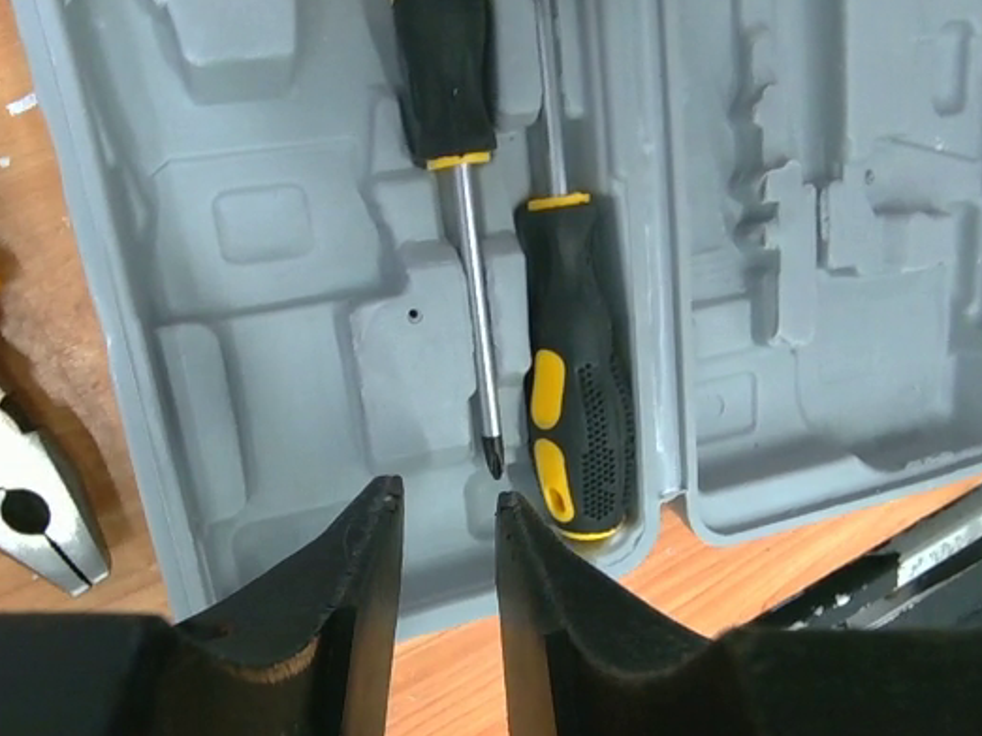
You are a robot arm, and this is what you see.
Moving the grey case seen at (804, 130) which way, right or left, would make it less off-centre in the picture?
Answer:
left
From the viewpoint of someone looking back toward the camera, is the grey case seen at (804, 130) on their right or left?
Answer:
left
